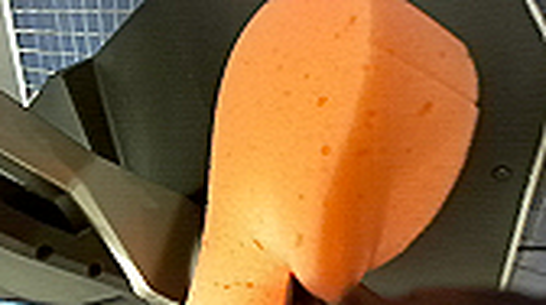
**Question:** Find the distance between the surface at x=17, y=167 and the camera. (in cm)
**Answer:** Approx. 17.5cm.

**Question:** Find the distance between the surface at x=50, y=85 and the camera. (in cm)
**Answer:** Approx. 38.7cm.

**Question:** Find the distance between the surface at x=43, y=290 and the camera. (in cm)
**Answer:** Approx. 19.4cm.

